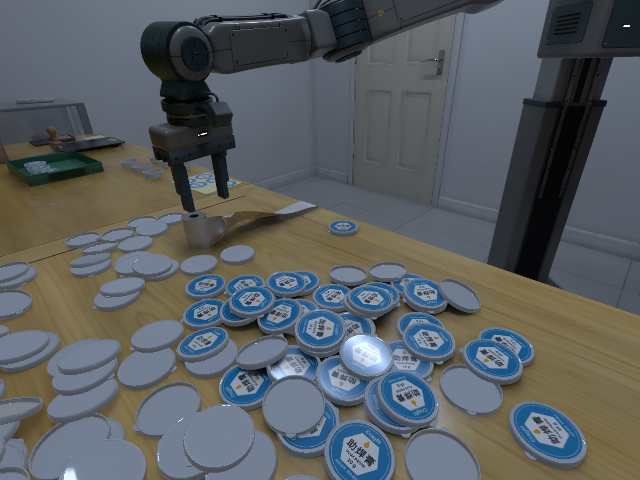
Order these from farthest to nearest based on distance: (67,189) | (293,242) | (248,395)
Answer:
(67,189), (293,242), (248,395)

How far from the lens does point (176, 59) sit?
1.390 ft

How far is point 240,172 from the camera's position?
2886 millimetres

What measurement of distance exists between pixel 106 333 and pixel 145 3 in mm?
2371

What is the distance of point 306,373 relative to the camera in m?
0.33

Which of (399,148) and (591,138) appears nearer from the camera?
(591,138)

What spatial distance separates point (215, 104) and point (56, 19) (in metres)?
2.08

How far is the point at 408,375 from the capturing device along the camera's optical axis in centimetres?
32.1

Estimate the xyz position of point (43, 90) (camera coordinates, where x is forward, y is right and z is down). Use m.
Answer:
(1.843, -1.470, -0.795)

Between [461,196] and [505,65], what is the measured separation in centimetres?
86.1

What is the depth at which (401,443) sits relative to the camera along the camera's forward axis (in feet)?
0.91

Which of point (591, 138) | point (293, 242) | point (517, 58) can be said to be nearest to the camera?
point (293, 242)

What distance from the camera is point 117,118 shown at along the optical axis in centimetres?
212.8

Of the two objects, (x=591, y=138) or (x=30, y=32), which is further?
(x=30, y=32)

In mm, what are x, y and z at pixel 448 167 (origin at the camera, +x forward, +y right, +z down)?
(2520, 934, -527)

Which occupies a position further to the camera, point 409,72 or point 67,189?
point 409,72

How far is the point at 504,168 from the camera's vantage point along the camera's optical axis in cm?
225.9

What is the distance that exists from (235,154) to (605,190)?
8.101 feet

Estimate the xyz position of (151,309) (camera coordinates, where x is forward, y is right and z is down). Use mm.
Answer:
(439, -213, 88)

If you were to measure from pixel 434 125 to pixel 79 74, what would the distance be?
7.328 feet

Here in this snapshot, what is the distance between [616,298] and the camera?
64.57 inches

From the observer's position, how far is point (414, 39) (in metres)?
2.38

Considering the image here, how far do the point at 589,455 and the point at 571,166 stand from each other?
37.66 inches
